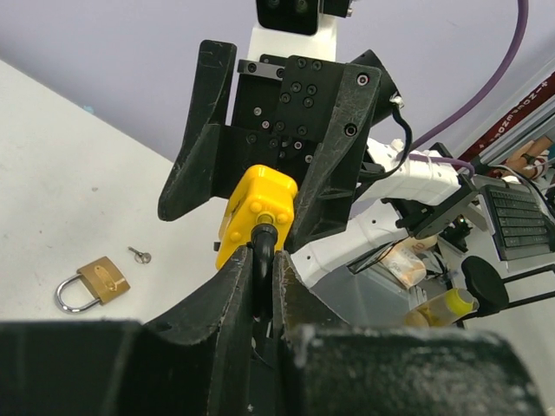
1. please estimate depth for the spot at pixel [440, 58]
Approx. 72.4 cm
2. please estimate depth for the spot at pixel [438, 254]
Approx. 303.5 cm
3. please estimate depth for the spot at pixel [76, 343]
Approx. 3.2 cm
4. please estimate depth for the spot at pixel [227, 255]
Approx. 17.0 cm
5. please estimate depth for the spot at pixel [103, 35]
Approx. 74.7 cm
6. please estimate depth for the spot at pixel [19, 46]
Approx. 77.7 cm
